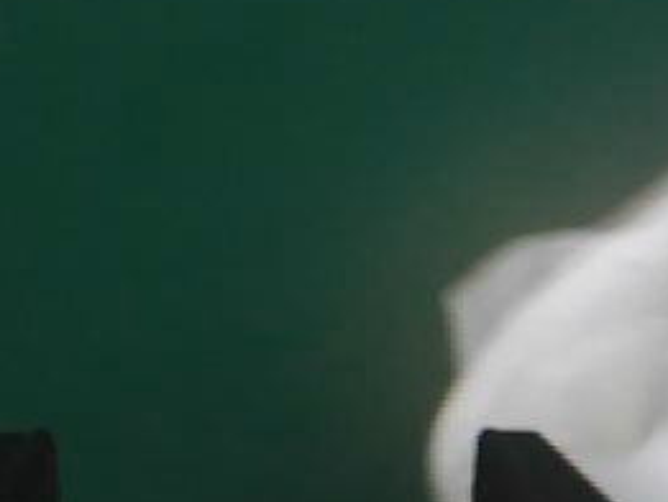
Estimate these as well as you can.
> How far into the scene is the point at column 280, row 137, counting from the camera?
13.3 in
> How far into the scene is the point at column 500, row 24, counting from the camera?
12.4 in
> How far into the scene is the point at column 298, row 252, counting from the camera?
12.6 in
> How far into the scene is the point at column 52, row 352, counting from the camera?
13.7 in
